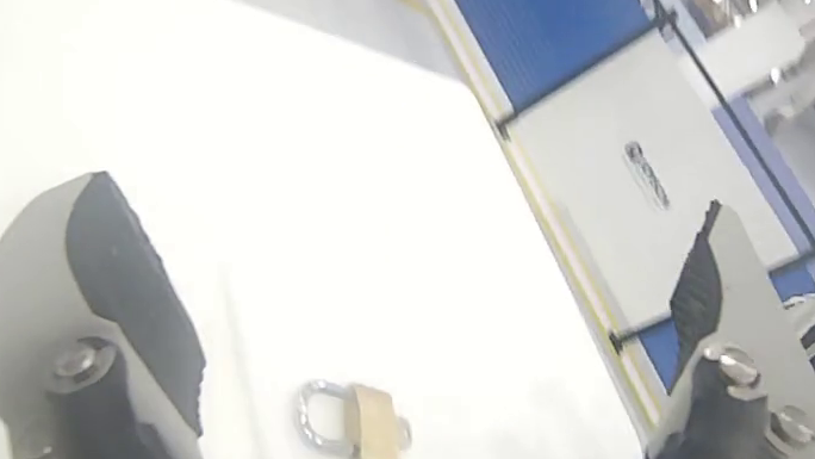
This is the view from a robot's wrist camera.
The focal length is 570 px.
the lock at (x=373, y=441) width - 4.2 cm
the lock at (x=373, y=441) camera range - 33.7 cm
